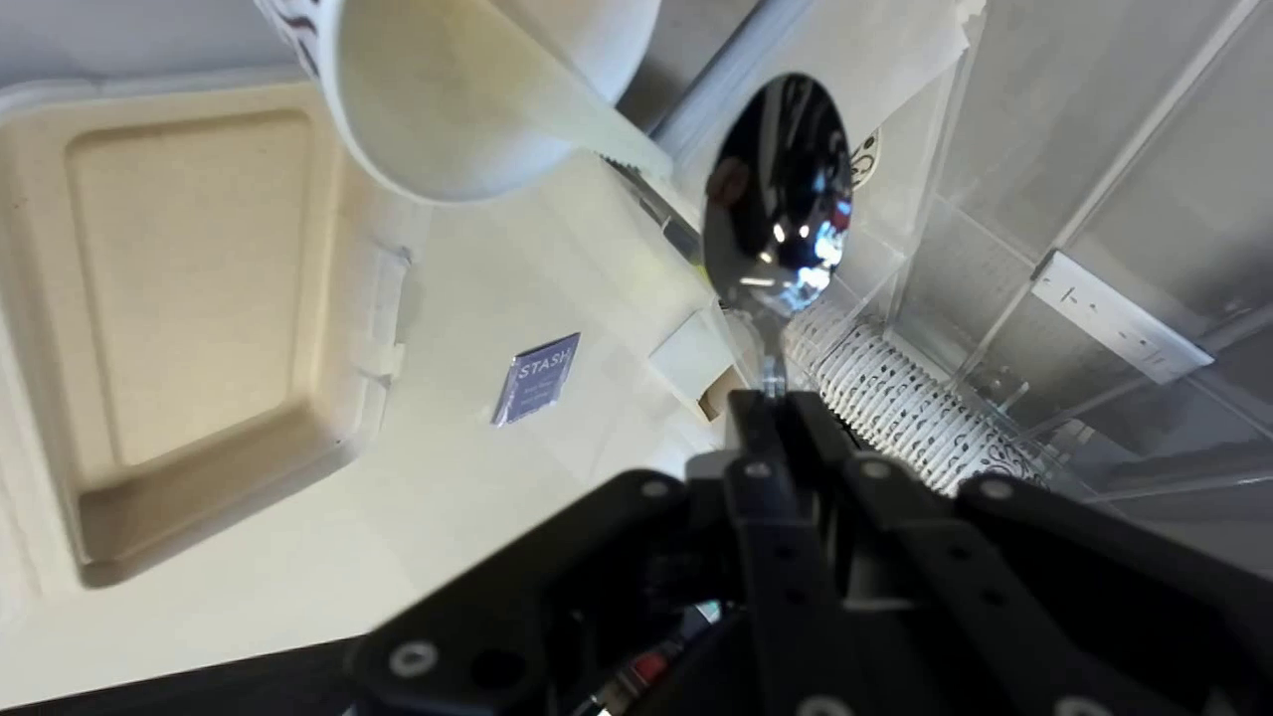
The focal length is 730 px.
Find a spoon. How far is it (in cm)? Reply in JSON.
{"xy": [780, 182], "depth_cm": 15.7}
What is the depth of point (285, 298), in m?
0.317
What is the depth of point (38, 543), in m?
0.263
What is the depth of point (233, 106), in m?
0.244
